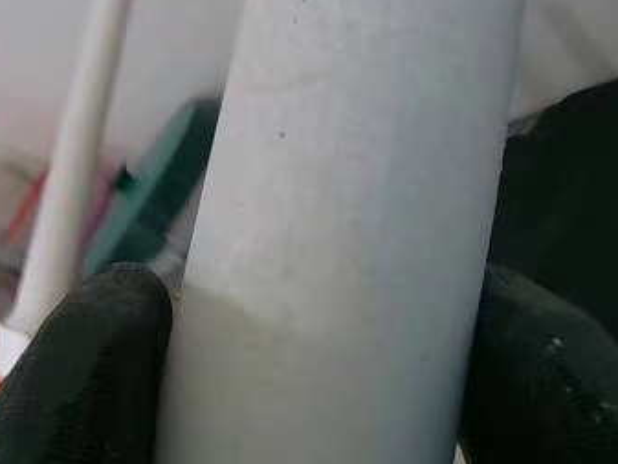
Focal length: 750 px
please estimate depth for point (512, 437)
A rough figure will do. approx. 79 mm
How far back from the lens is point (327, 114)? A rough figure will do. approx. 79 mm
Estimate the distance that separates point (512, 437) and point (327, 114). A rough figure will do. approx. 38 mm
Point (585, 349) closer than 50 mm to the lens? no
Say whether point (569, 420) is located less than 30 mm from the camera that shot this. no
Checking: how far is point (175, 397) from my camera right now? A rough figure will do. approx. 83 mm
